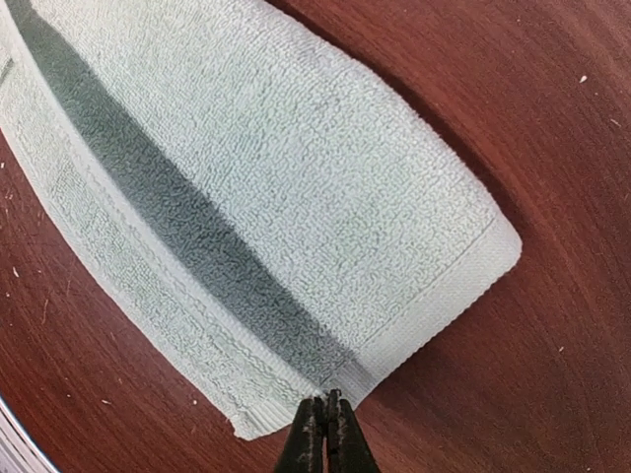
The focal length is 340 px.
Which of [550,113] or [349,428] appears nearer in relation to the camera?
[349,428]

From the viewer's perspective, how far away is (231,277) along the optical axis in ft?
0.391

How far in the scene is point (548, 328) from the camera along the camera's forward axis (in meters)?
0.109

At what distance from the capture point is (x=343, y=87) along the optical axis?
110 mm

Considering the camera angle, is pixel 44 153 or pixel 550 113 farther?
pixel 44 153

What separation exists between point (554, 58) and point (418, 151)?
76 mm

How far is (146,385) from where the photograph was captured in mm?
128

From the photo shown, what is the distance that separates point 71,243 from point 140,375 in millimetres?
69

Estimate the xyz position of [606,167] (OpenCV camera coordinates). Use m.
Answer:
(0.118, -0.028, 0.101)

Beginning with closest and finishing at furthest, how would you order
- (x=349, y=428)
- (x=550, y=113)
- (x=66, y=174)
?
(x=349, y=428)
(x=550, y=113)
(x=66, y=174)

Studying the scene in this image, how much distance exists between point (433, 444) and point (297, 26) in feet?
0.579

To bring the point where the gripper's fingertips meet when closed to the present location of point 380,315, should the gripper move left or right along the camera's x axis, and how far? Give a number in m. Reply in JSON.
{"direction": "right", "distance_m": 0.019}

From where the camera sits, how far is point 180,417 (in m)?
0.127

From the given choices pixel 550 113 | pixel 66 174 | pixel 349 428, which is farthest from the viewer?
pixel 66 174

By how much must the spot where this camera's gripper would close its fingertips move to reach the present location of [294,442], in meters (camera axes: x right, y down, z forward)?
(-0.008, -0.007, -0.025)

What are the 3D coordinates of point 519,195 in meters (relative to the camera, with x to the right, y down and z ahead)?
(0.072, -0.014, 0.106)

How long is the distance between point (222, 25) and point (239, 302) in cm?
10.9

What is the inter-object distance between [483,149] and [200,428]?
0.164 m

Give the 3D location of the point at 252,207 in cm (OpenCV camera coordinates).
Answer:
(-2.4, -1.0, 11.7)

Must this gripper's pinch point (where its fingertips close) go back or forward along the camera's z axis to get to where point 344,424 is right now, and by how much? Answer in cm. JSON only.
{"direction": "back", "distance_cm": 1.8}

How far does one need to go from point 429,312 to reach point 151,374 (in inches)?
4.73

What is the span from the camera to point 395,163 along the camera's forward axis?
110 mm

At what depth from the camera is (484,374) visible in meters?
0.113

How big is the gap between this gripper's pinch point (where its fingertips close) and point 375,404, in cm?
3.5

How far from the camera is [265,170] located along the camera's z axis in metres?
0.116

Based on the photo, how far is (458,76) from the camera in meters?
0.105
